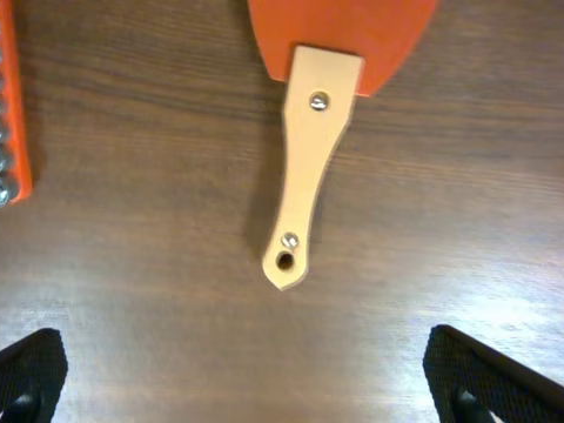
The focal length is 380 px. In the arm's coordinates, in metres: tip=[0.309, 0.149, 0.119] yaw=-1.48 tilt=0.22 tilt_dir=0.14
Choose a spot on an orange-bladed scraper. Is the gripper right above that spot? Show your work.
Orange-bladed scraper: pixel (336, 42)
Where the gripper would land: (249, 216)
Gap right in the picture ~ 0.042 m
Gap up in the picture ~ 0.093 m
Picture right, in the arm's axes = (cos(yaw), sin(yaw)) = (cos(-1.48), sin(-1.48)) = (0.091, -0.996)
Picture up, in the arm's axes = (-sin(yaw), cos(yaw)) = (0.996, 0.091)
Move = gap right * picture right + gap up * picture up = 0.042 * (0.091, -0.996) + 0.093 * (0.996, 0.091) = (0.096, -0.033) m
Goal = tip + move = (0.309, 0.149) + (0.096, -0.033) = (0.405, 0.116) m
Length of the move = sqrt(0.096**2 + (-0.033)**2) = 0.102 m
Lined up (within 0.02 m)? 0.102 >= 0.02, so no
